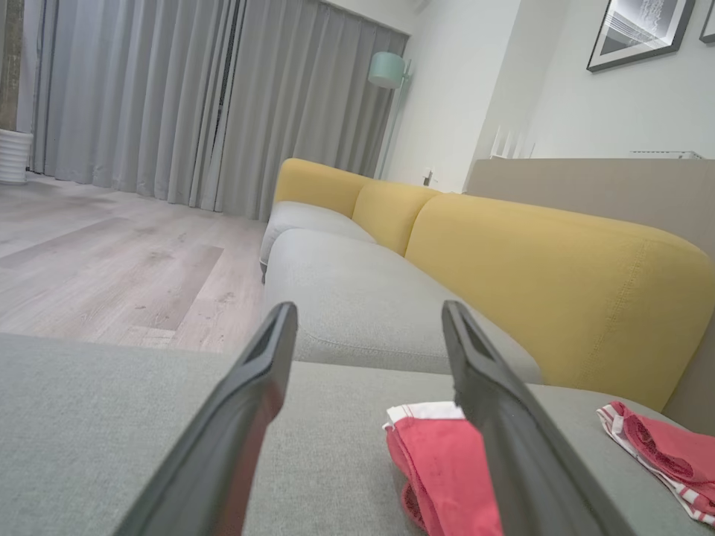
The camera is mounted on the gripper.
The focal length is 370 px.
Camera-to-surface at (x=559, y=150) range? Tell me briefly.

Roughly 1.71 m.

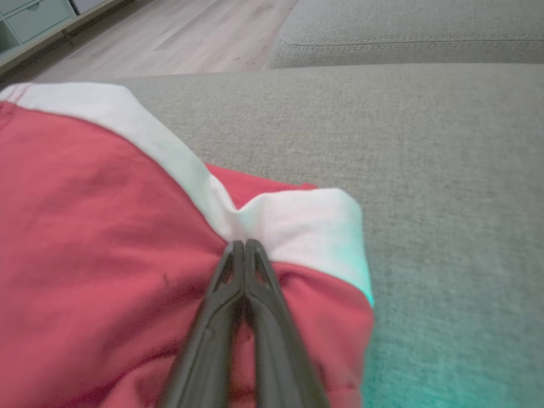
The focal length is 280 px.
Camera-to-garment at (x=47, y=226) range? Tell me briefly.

Roughly 0.06 m.

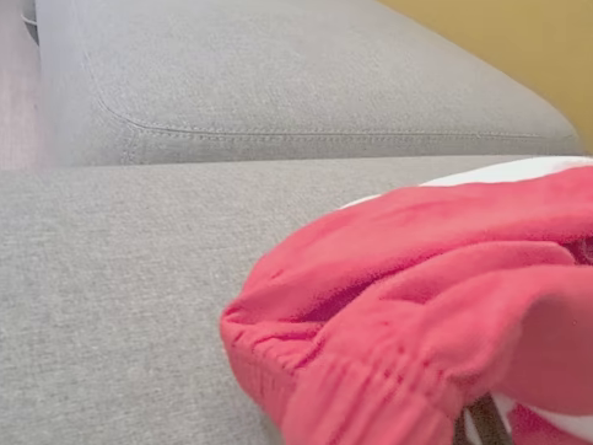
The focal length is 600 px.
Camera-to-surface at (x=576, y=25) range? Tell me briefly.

Roughly 0.78 m.

